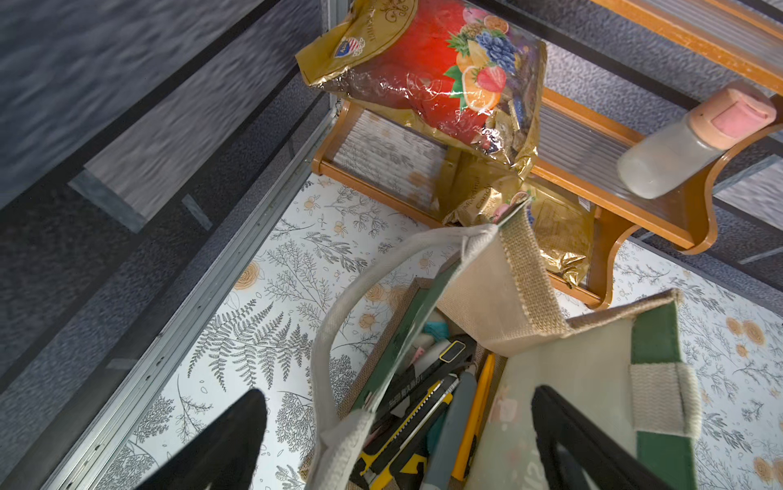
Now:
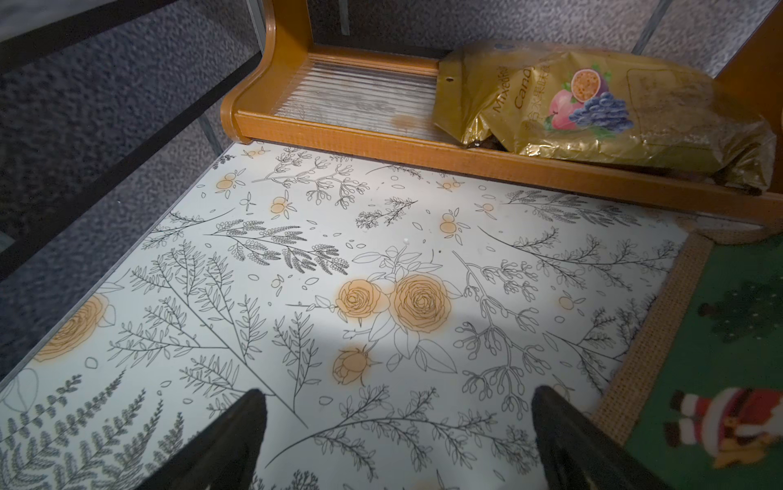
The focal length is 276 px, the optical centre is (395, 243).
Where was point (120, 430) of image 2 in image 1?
[276, 325]
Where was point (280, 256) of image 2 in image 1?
[339, 260]
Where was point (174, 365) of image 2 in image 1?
[293, 304]
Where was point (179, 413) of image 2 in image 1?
[297, 324]
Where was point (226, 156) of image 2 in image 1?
[308, 182]
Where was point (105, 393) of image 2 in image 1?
[267, 309]
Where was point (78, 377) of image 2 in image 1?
[254, 300]
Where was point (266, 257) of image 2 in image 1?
[332, 258]
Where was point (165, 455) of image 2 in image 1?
[294, 338]
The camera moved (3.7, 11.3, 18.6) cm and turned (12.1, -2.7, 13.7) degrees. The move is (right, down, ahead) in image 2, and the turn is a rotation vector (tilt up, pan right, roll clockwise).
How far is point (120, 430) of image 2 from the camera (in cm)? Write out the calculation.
Match in image 1: (276, 325)
Lens distortion: small, but non-square pixels can throw off triangulation
Depth by eye ≈ 13.5 cm
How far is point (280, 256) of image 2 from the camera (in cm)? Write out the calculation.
Match in image 1: (339, 260)
Lens distortion: small
Without the rotation = (339, 260) rotated by (-12.1, 2.7, -13.7) degrees = (363, 331)
Parallax in x = 363 − 280 = 83 px
Pixels from centre = 363 − 395 = -32 px
Depth = (focal length × move right − pixels from centre × move ahead) / parallax = (276 × 3.7 − (-32) × 18.6) / 83 = (1021.2 − (-595.2)) / 83 = 1616.4 / 83 = 19.5 cm
